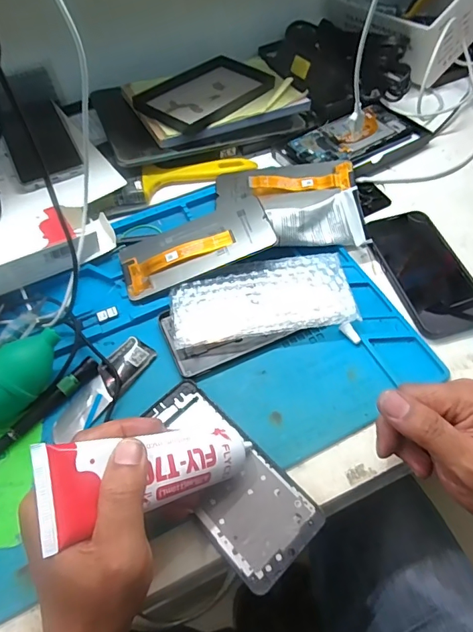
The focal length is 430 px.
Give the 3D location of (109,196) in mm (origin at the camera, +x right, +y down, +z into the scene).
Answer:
(-146, -137, 497)

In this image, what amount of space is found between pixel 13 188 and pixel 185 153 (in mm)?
199

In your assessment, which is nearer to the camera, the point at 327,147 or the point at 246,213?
the point at 246,213

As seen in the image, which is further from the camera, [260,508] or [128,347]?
[128,347]

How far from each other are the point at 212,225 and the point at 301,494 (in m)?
0.27

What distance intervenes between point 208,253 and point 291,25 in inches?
16.70

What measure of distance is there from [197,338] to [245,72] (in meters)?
0.42

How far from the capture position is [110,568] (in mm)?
229

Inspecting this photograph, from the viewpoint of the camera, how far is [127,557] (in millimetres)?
231

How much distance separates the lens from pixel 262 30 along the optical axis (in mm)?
667

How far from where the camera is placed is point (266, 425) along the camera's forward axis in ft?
1.19

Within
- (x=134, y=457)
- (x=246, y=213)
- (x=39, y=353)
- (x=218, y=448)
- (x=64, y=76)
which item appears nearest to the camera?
(x=134, y=457)

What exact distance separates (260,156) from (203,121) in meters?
0.08

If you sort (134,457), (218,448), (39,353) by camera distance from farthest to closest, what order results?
1. (39,353)
2. (218,448)
3. (134,457)

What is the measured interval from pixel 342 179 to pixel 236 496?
349mm

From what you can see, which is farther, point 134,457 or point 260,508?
point 260,508

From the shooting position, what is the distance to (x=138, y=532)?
0.24m

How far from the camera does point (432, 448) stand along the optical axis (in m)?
0.28

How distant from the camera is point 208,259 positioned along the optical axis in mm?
431

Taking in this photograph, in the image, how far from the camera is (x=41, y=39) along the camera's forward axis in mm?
540

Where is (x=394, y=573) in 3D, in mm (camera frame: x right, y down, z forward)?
(170, 278, 467)

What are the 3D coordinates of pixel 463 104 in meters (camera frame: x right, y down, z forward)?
(0.319, -0.296, 0.608)

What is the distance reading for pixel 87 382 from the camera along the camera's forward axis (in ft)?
1.26
